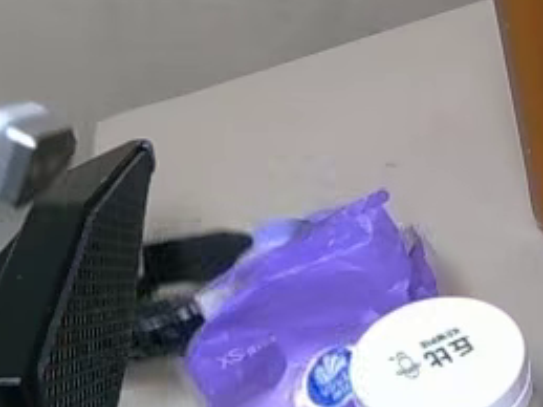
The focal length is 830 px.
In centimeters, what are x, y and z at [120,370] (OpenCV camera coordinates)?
(-1.6, 1.8, 9.5)

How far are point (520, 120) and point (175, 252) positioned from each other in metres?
0.190

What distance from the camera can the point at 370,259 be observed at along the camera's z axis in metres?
0.311

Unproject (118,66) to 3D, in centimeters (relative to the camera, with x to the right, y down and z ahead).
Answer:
(-16.0, -14.5, 87.2)

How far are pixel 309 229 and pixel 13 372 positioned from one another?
0.854 feet

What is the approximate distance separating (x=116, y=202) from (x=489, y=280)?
0.314 meters

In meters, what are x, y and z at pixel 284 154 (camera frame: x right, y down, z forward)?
(0.009, -0.033, 0.545)

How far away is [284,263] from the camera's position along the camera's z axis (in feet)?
1.049

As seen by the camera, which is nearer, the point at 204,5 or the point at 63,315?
the point at 63,315

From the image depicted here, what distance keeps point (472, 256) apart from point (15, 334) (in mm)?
347

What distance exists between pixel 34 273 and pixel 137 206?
0.027m

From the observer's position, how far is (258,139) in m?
0.574

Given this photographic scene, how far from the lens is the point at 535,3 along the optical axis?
1.074 feet

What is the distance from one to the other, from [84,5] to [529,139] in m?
0.598

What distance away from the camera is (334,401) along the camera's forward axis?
319 millimetres

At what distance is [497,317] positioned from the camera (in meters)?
0.243

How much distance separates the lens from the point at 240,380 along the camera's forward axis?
1.046 ft

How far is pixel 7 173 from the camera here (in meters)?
0.386

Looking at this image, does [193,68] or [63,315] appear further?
[193,68]

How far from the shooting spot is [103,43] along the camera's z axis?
33.87 inches
